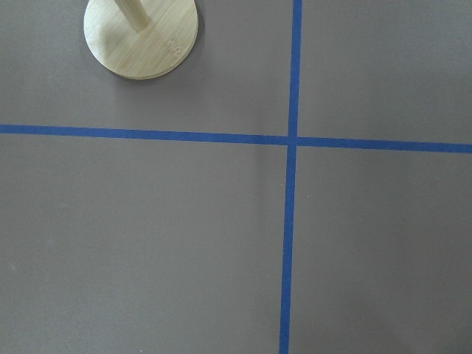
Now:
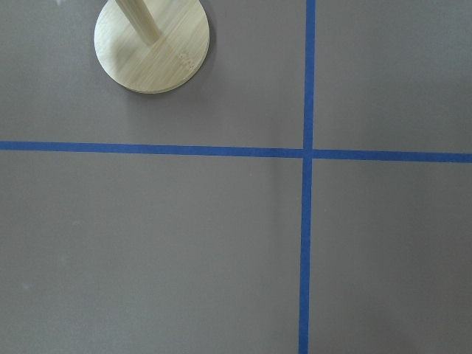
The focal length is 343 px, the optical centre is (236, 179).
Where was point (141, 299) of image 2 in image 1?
[128, 280]
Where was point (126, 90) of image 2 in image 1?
[115, 75]
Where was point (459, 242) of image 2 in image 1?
[436, 228]
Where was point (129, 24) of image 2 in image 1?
[118, 10]
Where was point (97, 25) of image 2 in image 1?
[87, 11]
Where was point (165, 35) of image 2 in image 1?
[154, 22]
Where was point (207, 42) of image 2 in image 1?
[195, 30]
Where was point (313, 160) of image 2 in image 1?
[298, 147]
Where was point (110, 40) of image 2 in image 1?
[99, 25]
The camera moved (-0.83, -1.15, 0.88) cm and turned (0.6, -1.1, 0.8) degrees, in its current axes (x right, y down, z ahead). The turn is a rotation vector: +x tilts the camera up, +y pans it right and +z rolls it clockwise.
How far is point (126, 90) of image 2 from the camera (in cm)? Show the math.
Same point in image 1: (115, 75)
Lens distortion: small
With the camera's turn undone = (115, 75) rotated by (-0.6, 1.1, -0.8) degrees = (121, 81)
Disparity in y = 81 - 90 = -9 px, too small to triangulate
Estimated depth ~ 38.5 cm
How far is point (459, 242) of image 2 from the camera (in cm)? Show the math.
Same point in image 1: (436, 228)
Lens distortion: small
With the camera's turn undone = (436, 228) rotated by (-0.6, 1.1, -0.8) degrees = (446, 229)
Disparity in x = 446 - 459 = -13 px
Pixels from centre = 446 - 236 = 210 px
Depth = (focal length * move right - pixels from centre * move ahead) / disparity = (343 * (-0.83) - 210 * 0.88) / (-13) = (-284.69 - 184.8) / (-13) = -469.49 / (-13) = 36.1 cm
